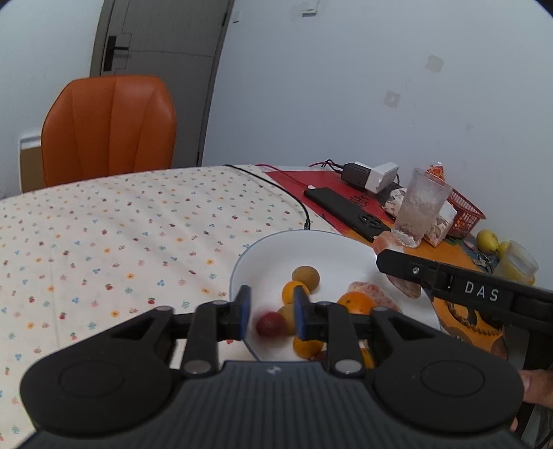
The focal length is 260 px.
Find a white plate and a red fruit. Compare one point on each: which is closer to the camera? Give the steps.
White plate: at (342, 261), depth ≈ 28.2 cm
Red fruit: at (271, 325), depth ≈ 18.7 cm
Comparison: 18.7 < 28.2
Closer: red fruit
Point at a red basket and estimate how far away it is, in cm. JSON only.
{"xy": [469, 214], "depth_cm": 44.8}
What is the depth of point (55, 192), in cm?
29.2
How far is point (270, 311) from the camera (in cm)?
21.8
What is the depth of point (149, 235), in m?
0.28
